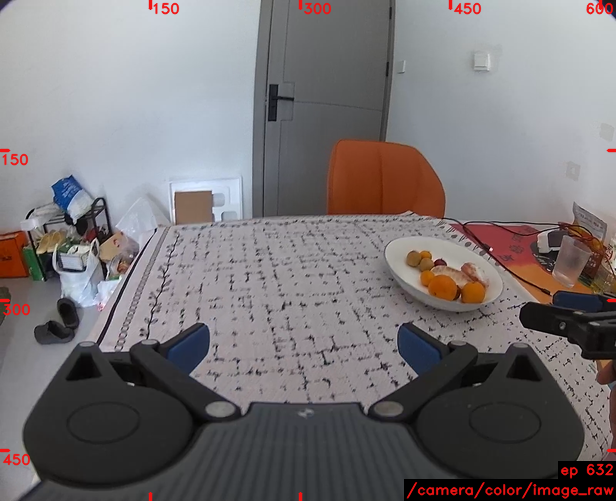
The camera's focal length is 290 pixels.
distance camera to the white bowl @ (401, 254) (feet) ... 1.5
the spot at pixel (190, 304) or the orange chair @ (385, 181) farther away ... orange chair @ (385, 181)
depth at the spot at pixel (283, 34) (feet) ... 4.4
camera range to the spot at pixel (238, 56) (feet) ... 4.4
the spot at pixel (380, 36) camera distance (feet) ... 4.7
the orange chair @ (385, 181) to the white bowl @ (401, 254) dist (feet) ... 1.9
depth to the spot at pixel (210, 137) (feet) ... 5.1
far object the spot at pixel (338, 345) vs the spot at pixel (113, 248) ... spot at pixel (113, 248)
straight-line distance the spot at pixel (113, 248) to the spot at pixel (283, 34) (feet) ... 5.4
